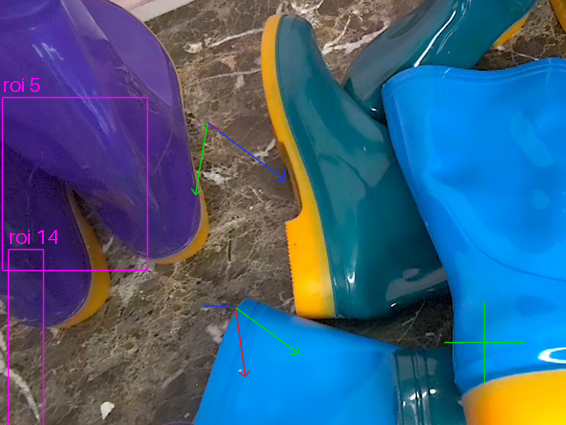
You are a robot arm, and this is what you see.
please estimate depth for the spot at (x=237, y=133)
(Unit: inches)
18.0 inches

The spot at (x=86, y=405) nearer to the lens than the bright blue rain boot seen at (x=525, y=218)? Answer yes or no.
no

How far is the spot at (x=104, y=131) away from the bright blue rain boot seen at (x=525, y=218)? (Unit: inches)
8.9 inches

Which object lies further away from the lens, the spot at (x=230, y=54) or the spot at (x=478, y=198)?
the spot at (x=230, y=54)

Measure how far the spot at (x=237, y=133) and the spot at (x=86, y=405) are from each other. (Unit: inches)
9.0 inches

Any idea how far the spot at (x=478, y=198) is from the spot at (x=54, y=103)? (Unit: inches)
8.6 inches

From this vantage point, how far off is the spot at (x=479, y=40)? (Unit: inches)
15.3 inches

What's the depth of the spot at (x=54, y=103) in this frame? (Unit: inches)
8.6 inches

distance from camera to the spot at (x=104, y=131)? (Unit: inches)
9.7 inches

